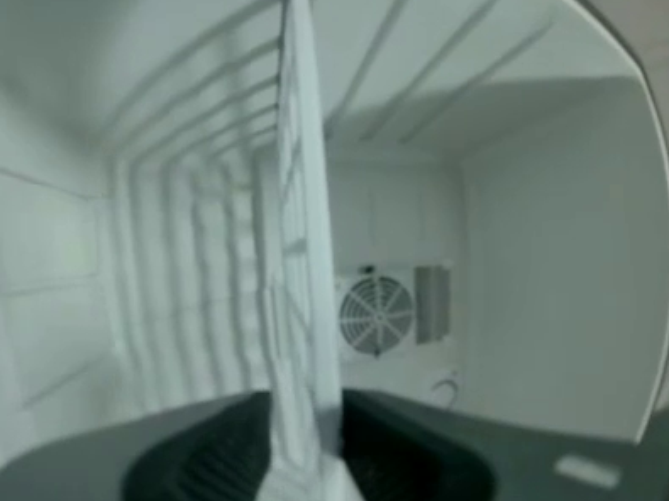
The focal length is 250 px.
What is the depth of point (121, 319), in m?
0.184
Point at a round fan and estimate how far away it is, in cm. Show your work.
Position in the image: (368, 317)
Edges: (348, 346), (401, 282)
Size in pixels = √((401 - 348)² + (346 - 282)²) = 83 px
True size ≈ 8.5 cm
Depth = focal length × true size / size in pixels = 250 × 8.5 / 83 = 25.6 cm
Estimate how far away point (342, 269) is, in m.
0.243
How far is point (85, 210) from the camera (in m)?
0.152
